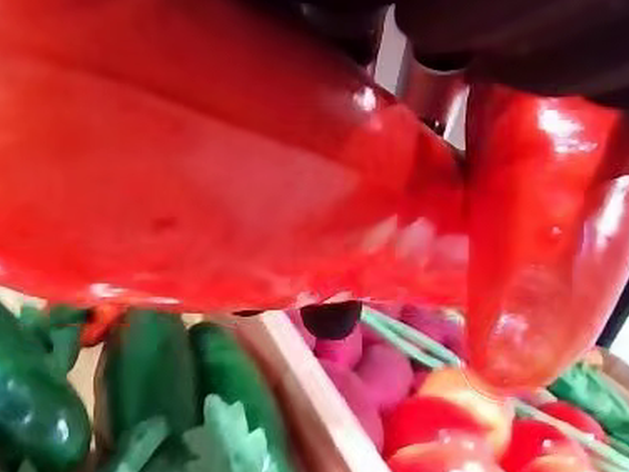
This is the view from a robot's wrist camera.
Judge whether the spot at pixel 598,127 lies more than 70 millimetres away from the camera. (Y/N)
Y.
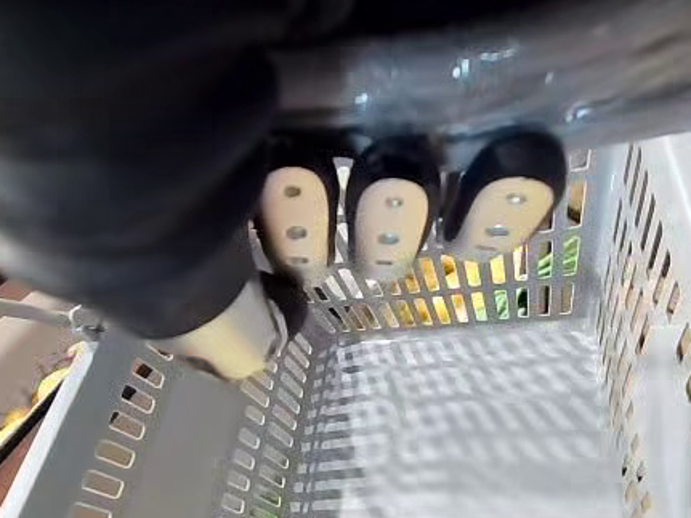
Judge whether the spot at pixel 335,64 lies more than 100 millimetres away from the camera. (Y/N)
N.
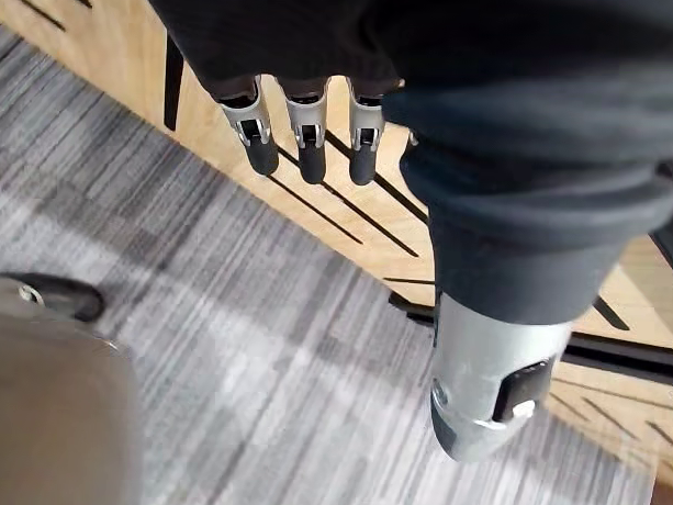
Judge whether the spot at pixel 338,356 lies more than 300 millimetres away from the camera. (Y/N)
Y.
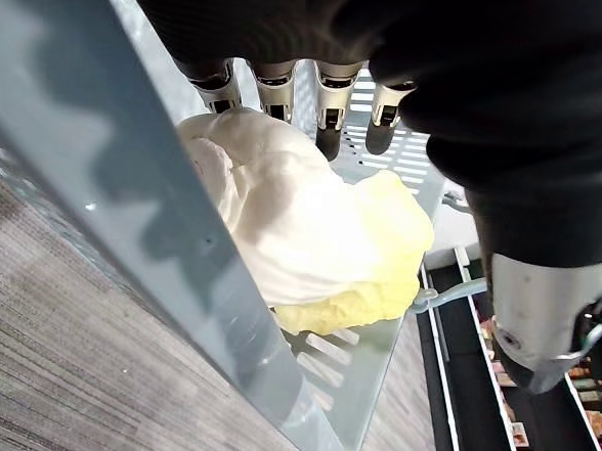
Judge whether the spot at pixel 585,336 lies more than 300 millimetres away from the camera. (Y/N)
N.
